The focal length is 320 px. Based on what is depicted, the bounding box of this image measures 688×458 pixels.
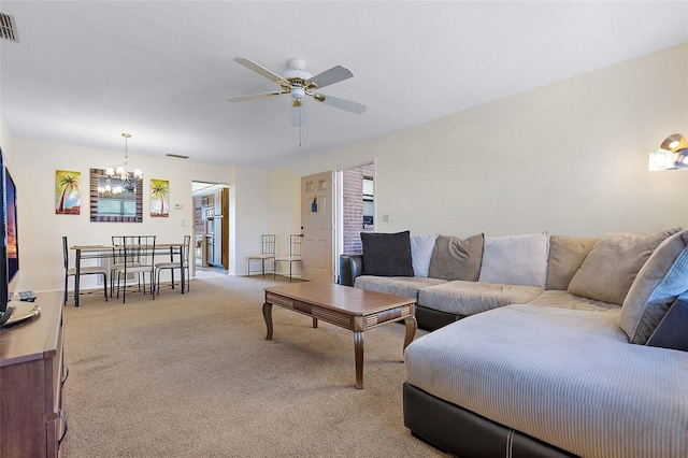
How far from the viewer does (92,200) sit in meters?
5.38

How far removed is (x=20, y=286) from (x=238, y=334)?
12.9 ft

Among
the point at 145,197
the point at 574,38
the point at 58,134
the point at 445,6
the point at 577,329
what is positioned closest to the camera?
the point at 577,329

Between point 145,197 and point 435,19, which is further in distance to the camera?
point 145,197

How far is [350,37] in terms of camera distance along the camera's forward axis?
233 cm

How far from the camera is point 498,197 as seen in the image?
355cm

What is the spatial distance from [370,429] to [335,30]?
2.49 m

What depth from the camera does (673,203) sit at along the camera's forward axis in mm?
2520

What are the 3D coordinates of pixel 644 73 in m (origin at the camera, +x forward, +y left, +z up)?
(2.65, -2.50, 1.29)

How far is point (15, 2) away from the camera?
77.5 inches

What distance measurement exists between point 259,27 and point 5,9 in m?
1.57

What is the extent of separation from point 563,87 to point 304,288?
3128 mm

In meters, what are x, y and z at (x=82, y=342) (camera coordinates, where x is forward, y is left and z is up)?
(2.78, 2.29, -0.99)

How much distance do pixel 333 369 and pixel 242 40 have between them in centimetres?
248

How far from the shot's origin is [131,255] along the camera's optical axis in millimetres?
5160

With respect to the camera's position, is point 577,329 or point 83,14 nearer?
point 577,329

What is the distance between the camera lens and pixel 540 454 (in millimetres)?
1094

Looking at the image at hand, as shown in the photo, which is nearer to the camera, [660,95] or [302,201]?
[660,95]

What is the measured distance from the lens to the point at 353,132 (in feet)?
15.3

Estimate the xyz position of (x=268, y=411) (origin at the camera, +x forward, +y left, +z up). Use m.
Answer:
(1.71, 0.41, -0.98)

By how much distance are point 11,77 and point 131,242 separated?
3.36 metres

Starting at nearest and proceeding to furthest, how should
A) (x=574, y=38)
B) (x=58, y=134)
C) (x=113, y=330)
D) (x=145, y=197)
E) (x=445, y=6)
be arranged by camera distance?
(x=445, y=6), (x=574, y=38), (x=113, y=330), (x=58, y=134), (x=145, y=197)

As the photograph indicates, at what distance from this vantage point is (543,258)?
2873 millimetres
